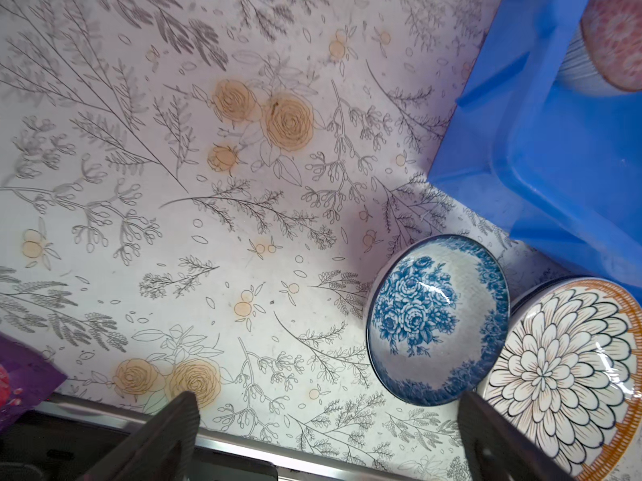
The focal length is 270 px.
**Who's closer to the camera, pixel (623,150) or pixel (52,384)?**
pixel (52,384)

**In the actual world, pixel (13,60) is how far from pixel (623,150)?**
approx. 51.4 cm

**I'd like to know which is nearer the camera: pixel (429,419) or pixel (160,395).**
pixel (160,395)

